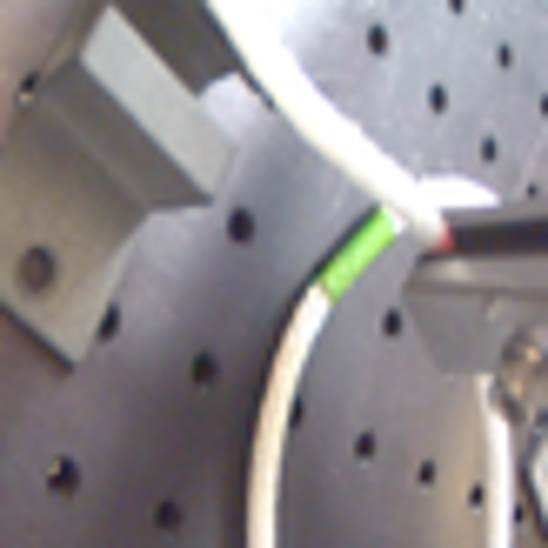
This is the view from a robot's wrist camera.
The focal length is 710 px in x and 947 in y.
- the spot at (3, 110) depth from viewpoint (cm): 12
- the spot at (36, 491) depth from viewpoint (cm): 12
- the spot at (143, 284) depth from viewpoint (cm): 13
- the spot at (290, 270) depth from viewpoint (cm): 15
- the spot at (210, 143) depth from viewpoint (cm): 11
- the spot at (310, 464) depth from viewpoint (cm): 16
